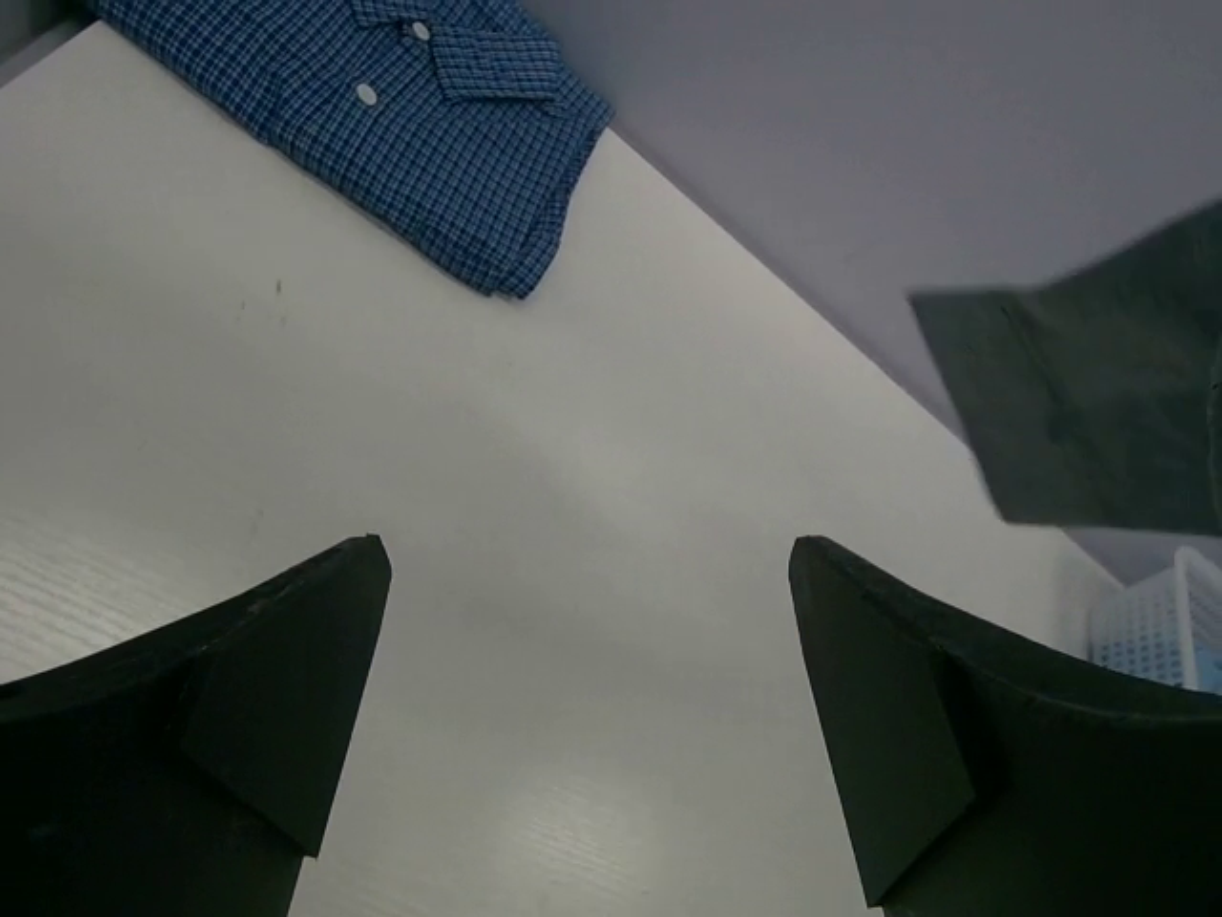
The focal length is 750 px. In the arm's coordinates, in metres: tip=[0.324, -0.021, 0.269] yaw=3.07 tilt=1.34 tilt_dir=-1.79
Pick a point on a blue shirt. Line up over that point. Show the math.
Blue shirt: at (382, 96)
Going straight down, the gripper lands at: (302, 690)
Gap right in the image ≈ -0.016 m, ignoring height (the point only appears right of the landing spot because of the viewpoint)
Gap up in the image ≈ 0.343 m
Image right, in the arm's axes = (cos(yaw), sin(yaw)) = (cos(3.07), sin(3.07)) = (-0.997, 0.072)
Image up, in the arm's axes = (-sin(yaw), cos(yaw)) = (-0.072, -0.997)
Move = gap right × image right + gap up × image up = -0.016 × (-0.997, 0.072) + 0.343 × (-0.072, -0.997) = (-0.009, -0.343) m
Target = tip + move = (0.324, -0.021) + (-0.009, -0.343) = (0.315, -0.364) m
Length of the move = √((-0.009)² + (-0.343)²) = 0.343 m
Lined up already (within 0.02 m)? 0.343 ≥ 0.02, so no
